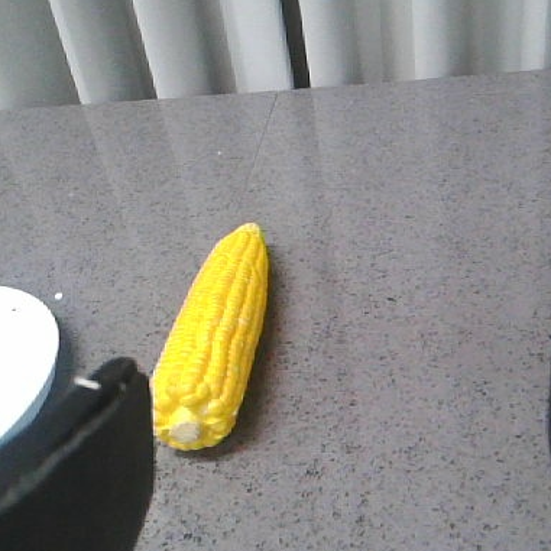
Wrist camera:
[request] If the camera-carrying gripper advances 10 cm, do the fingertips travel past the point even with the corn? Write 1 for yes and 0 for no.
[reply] 0
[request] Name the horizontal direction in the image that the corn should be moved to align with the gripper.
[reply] Right.
